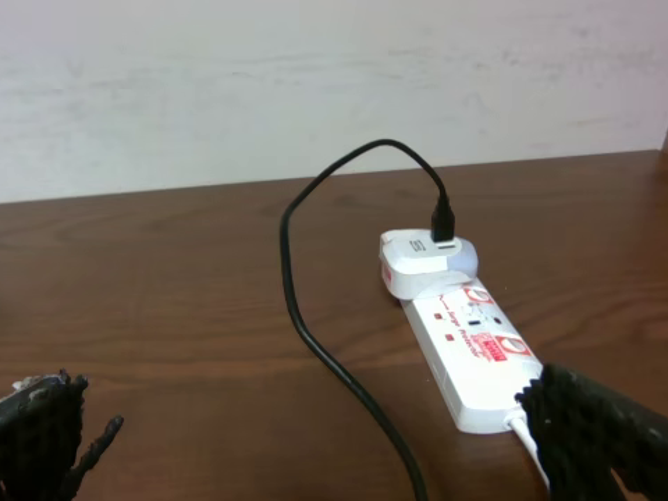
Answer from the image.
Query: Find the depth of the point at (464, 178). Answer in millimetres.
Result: 615 millimetres.
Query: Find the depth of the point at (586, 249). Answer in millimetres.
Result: 464 millimetres.
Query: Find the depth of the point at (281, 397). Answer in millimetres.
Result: 306 millimetres.
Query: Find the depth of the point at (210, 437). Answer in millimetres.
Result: 278 millimetres.
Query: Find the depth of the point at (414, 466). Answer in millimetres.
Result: 262 millimetres.
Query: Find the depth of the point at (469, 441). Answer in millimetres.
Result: 279 millimetres.
